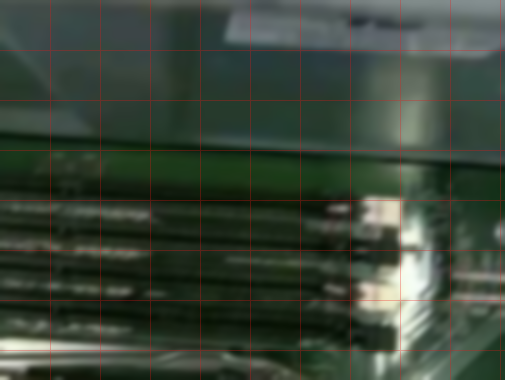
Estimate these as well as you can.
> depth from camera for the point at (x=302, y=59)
Approximately 85 millimeters.
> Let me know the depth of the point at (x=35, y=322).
Approximately 171 millimeters.
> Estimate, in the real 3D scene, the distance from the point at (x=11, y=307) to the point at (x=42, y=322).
Approximately 9 millimeters.
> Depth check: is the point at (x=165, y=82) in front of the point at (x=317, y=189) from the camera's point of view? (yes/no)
Yes.
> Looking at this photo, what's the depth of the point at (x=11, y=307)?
Approximately 170 millimeters.
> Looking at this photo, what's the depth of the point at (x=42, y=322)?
Approximately 171 millimeters.
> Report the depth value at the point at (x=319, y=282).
Approximately 179 millimeters.
